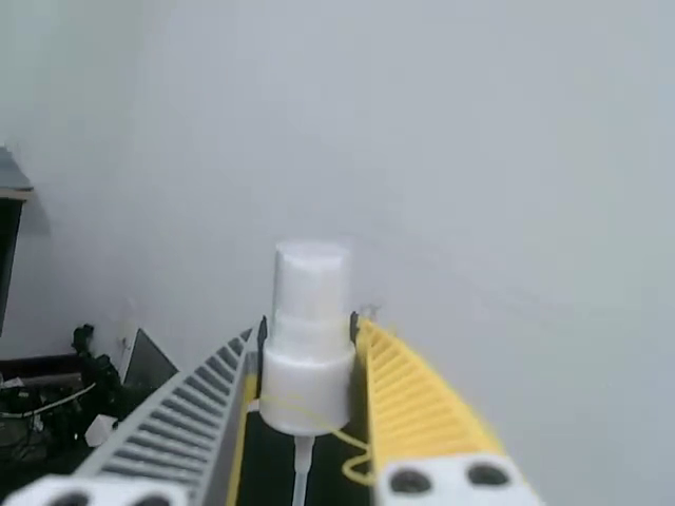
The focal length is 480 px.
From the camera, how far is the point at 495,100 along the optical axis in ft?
1.488

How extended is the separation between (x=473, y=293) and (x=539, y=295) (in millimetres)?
61

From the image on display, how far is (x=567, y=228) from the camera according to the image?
41.7cm

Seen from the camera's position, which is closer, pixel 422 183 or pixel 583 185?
pixel 583 185

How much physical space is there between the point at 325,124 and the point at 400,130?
105mm

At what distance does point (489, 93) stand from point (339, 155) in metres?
0.183

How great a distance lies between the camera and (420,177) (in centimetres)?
50.4

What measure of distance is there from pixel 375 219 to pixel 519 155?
0.539 feet

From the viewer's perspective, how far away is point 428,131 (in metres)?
0.497

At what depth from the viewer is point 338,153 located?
571 mm

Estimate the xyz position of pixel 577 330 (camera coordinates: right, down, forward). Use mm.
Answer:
(217, 73, 415)

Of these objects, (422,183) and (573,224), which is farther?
(422,183)

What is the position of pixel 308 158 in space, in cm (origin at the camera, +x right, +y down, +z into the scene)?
(-2.1, -11.0, 60.0)

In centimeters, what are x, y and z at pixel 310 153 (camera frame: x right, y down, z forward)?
(-1.8, -11.6, 59.7)

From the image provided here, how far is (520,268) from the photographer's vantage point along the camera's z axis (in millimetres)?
443

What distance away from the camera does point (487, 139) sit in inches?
18.06

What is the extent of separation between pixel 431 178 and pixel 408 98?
0.298 ft

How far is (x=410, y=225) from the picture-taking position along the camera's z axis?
0.512m

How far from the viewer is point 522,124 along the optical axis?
0.439 metres

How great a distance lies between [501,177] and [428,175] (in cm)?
7.5
